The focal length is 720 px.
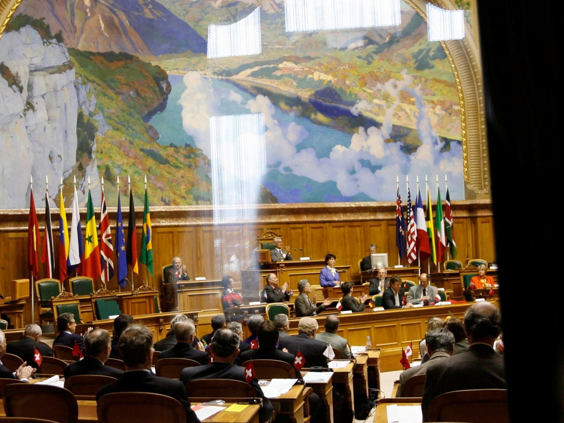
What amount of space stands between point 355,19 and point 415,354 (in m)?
7.55

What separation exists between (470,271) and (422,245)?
1038 millimetres

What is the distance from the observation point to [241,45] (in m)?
13.2

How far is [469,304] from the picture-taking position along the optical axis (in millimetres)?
9284

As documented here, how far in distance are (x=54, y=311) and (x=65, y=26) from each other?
479 centimetres

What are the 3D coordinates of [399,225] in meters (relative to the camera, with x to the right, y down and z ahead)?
(1.91, 0.23, 11.88)

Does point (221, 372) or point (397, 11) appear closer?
point (221, 372)

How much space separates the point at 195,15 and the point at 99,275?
5218 mm

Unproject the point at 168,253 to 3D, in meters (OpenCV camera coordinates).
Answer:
(-1.91, 0.70, 11.95)

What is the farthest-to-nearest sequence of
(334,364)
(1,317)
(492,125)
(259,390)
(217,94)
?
(217,94)
(1,317)
(334,364)
(259,390)
(492,125)

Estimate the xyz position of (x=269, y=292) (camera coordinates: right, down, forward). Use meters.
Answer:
(-0.19, 1.17, 10.35)

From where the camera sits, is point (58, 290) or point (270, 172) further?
point (270, 172)

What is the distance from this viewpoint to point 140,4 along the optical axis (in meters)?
12.3

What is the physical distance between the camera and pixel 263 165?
13.5m

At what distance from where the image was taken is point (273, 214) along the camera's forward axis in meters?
13.1

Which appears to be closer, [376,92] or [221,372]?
[221,372]

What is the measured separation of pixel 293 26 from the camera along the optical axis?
1374 cm

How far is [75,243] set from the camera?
10.3 m

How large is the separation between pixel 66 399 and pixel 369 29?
13.1 m

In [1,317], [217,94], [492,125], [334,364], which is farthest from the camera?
[217,94]

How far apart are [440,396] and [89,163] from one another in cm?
971

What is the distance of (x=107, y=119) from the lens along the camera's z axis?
11796mm

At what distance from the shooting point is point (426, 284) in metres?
10.3
